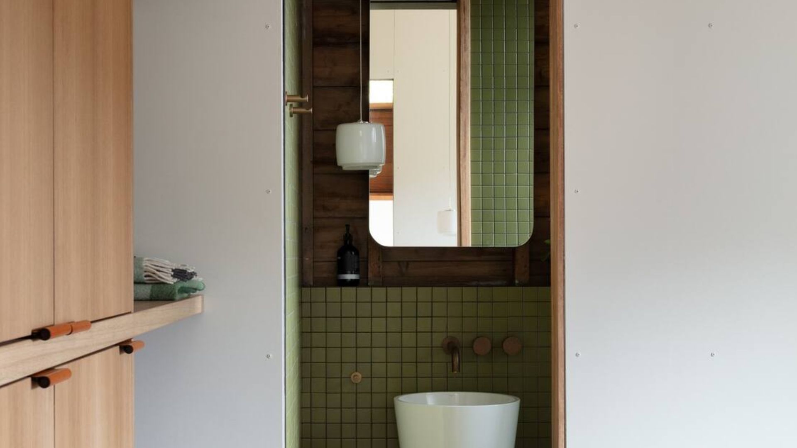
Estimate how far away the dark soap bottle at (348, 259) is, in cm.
275.4
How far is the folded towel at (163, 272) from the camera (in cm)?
186.3
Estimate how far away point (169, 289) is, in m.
1.86
